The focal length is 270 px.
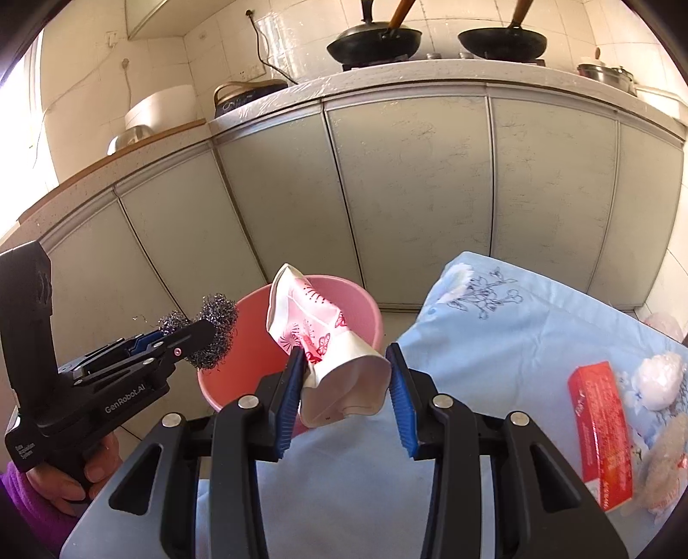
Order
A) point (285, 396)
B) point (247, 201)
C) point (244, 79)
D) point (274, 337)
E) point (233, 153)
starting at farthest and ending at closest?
1. point (244, 79)
2. point (247, 201)
3. point (233, 153)
4. point (274, 337)
5. point (285, 396)

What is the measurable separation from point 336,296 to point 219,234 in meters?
0.574

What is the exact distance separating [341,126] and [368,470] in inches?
26.23

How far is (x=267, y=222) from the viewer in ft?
2.691

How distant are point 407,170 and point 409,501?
64.3 cm

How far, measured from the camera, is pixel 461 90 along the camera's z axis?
43.0 centimetres

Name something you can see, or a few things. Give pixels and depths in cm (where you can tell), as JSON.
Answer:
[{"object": "red box", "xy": [602, 434]}, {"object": "white crumpled wad", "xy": [658, 381]}, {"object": "crushed paper cup", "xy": [331, 344], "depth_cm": 11.2}]

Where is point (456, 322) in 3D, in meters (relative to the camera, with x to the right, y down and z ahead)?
(0.113, 0.039, 0.252)

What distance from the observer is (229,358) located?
324mm

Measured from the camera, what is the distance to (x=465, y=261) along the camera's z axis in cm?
31.7

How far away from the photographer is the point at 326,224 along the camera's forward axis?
2.522 ft

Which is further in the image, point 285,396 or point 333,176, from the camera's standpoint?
point 333,176

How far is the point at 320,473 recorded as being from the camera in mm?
167

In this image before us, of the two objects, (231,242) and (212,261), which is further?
(231,242)

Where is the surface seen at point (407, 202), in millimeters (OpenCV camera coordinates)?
(163, -212, 654)

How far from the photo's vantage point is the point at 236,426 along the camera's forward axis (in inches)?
2.52

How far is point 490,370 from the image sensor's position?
0.208 meters

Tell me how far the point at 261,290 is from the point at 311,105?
490mm
